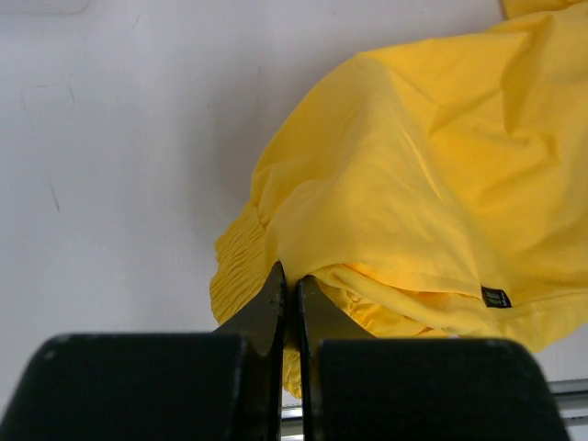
From where the picture was taken, the spot at (294,229) is about 15.3 cm away.
The straight-line distance between the spot at (522,40) and the spot at (30,232) is 47.4 cm.
The spot at (155,247) and the spot at (122,44) are 18.8 cm apart.
The Euclidean distance from the spot at (516,257) to the spot at (294,229) measures 26.0 cm.
